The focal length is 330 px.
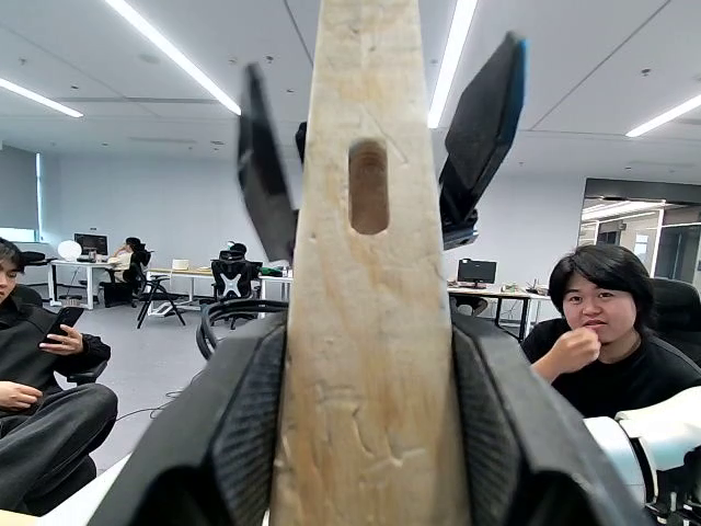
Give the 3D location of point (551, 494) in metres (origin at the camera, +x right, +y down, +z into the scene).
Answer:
(0.028, 0.031, 0.049)

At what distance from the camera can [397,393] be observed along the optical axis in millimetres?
75

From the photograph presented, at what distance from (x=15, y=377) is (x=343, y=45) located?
140.2cm

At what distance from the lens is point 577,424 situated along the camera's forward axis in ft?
0.183

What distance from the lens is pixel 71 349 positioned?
1090 millimetres

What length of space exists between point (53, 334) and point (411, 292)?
4.679 feet

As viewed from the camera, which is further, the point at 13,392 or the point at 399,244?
the point at 13,392

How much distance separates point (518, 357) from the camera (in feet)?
0.218

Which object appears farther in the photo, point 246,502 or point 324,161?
point 324,161

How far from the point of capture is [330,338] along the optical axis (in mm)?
78

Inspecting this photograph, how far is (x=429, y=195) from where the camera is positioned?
0.087 metres

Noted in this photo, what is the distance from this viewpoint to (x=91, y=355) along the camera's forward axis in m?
1.152

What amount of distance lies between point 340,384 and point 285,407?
0.013 metres

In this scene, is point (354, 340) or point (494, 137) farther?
point (494, 137)

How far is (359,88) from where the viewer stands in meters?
0.097

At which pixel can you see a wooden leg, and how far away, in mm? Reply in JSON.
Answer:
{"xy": [366, 362], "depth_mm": 77}

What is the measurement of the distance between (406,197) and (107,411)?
1.078 meters

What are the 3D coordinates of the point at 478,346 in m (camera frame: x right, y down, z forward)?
(0.024, 0.012, 0.069)
